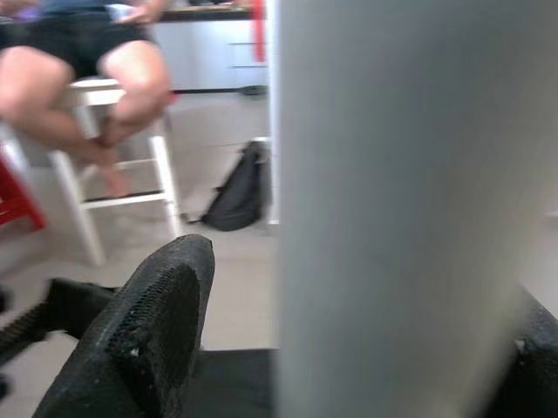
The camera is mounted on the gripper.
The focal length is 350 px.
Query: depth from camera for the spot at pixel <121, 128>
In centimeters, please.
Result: In camera coordinates, the spot at pixel <121, 128> has a depth of 100.4 cm.
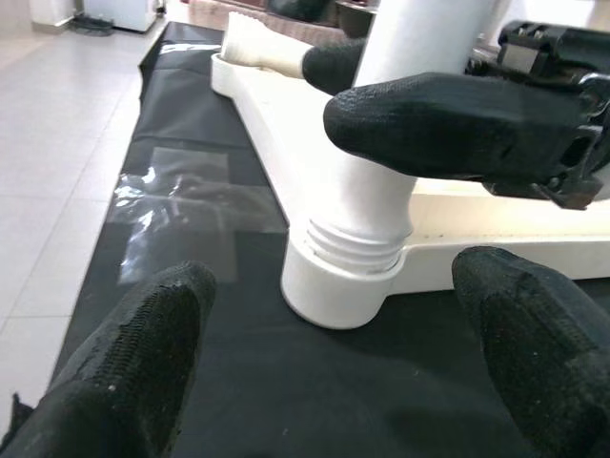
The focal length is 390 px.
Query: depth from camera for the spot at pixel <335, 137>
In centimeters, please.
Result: In camera coordinates, the spot at pixel <335, 137> has a depth of 10.0 cm.
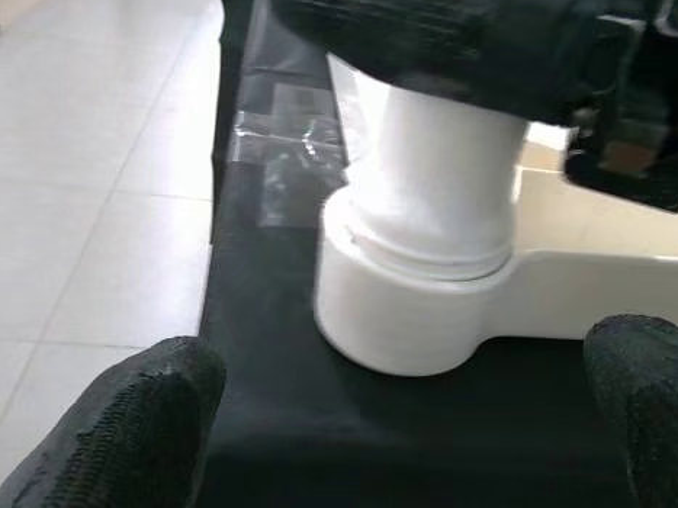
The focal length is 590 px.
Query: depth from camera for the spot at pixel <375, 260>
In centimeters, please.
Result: In camera coordinates, the spot at pixel <375, 260> has a depth of 15.5 cm.
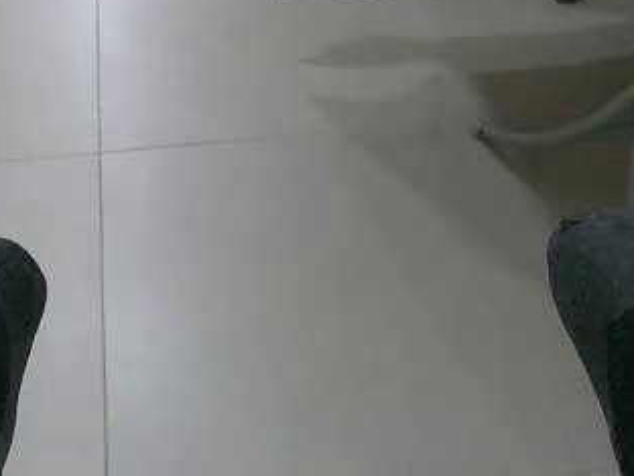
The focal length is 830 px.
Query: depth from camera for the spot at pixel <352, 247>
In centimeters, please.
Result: In camera coordinates, the spot at pixel <352, 247> has a depth of 98.5 cm.
